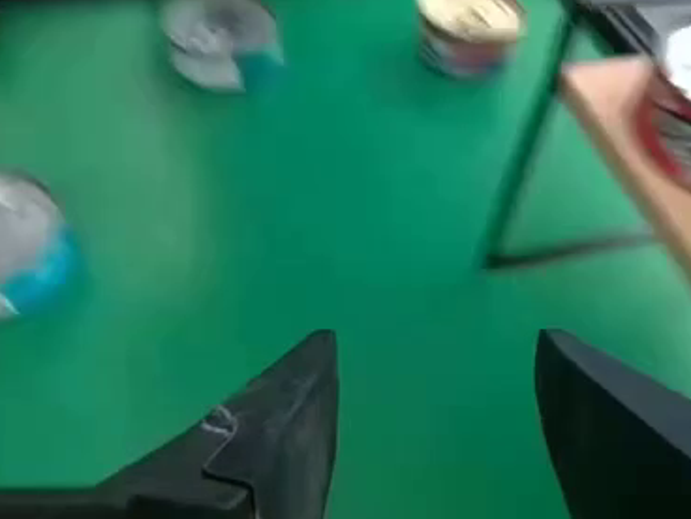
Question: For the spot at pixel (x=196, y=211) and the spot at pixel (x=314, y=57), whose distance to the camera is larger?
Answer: Probably the spot at pixel (x=314, y=57).

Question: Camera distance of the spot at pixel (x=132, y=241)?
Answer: The spot at pixel (x=132, y=241) sits about 386 millimeters away.

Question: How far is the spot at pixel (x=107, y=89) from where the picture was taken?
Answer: Around 476 millimeters.

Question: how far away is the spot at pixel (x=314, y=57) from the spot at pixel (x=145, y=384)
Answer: approx 303 millimeters

